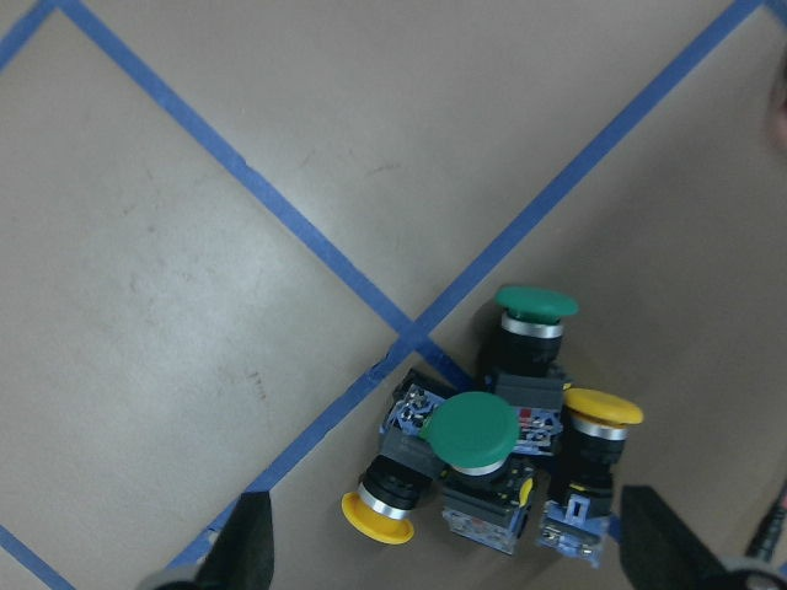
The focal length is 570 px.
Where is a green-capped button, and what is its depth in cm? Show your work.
Location: (529, 304)
Edges: (495, 300), (577, 310)
Size in the image = √((577 - 495)² + (310 - 300)²) = 83 px
Actual size ≈ 3.7 cm
Distance = focal length · actual size / size in the image = 570 · 3.7 / 83 = 25.4 cm
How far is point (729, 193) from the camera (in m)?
0.28
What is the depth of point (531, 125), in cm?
27.9
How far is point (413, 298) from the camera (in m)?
0.29
